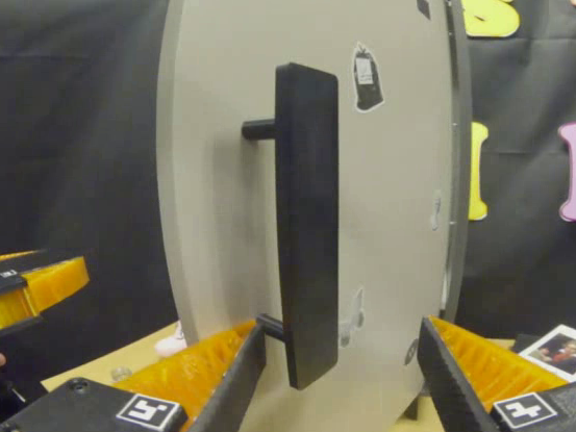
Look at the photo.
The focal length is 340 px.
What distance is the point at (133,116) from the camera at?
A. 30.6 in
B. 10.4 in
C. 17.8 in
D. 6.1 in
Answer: A
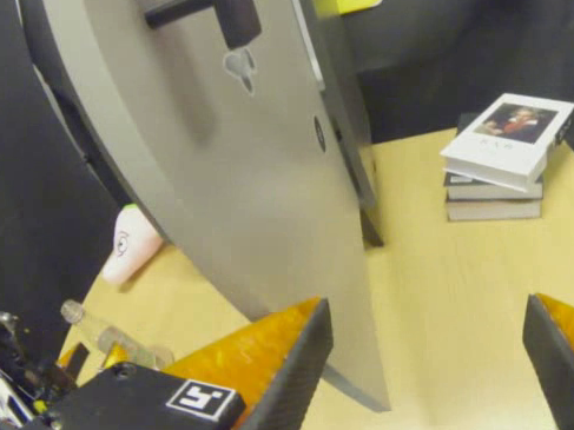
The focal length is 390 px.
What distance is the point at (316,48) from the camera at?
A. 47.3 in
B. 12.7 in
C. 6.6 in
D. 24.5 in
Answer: B
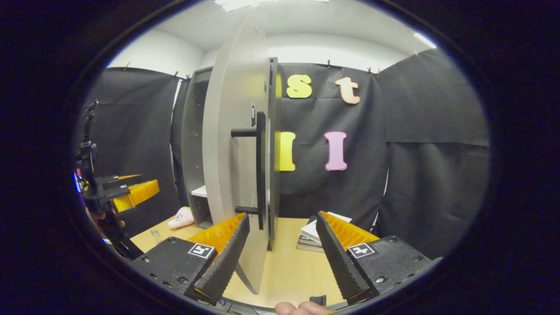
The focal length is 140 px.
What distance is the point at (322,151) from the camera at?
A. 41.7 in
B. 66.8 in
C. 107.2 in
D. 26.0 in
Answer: D
